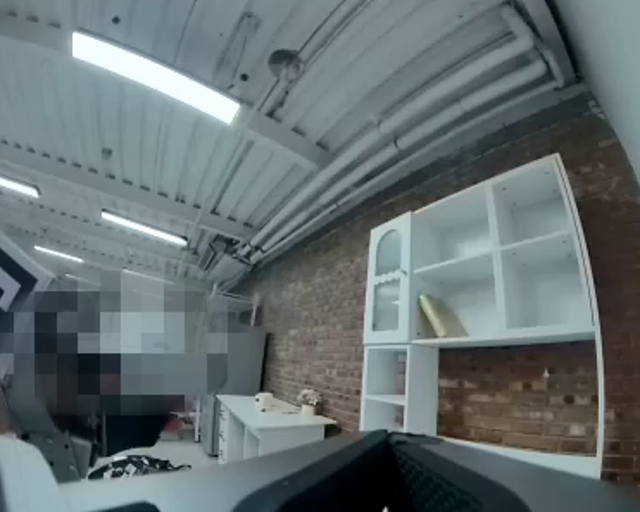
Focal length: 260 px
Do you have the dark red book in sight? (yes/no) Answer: no
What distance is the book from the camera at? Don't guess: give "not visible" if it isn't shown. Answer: about 0.98 m
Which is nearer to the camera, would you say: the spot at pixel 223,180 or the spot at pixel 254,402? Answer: the spot at pixel 254,402
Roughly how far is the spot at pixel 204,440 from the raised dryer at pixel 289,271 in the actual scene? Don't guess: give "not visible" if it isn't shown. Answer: not visible
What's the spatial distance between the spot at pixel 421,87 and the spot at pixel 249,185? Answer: about 2.05 m
